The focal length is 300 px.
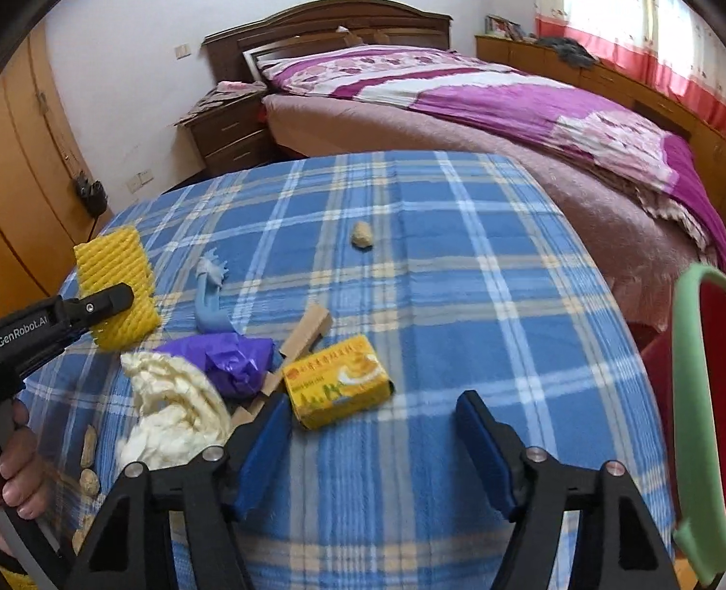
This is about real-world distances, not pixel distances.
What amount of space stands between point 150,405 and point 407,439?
0.356 feet

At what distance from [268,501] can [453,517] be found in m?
0.08

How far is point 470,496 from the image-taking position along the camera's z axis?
0.09 m

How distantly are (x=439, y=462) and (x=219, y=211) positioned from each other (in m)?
0.28

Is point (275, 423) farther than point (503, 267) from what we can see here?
No

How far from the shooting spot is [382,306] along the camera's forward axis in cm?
16.1

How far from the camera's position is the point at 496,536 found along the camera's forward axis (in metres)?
0.08

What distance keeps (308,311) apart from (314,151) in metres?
1.22

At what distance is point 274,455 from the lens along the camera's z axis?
0.09 metres

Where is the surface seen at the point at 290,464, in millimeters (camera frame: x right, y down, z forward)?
(-32, 72, 110)

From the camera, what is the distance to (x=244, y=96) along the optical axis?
1242 millimetres

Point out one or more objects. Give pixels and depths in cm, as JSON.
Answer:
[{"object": "box", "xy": [339, 381], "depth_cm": 11.7}]

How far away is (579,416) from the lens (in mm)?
105

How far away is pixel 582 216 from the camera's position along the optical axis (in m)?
0.44

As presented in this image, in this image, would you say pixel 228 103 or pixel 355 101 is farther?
pixel 228 103

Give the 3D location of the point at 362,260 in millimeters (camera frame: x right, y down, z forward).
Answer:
(0, -21, 187)

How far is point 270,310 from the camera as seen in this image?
0.554 ft

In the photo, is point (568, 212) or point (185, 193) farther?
point (568, 212)
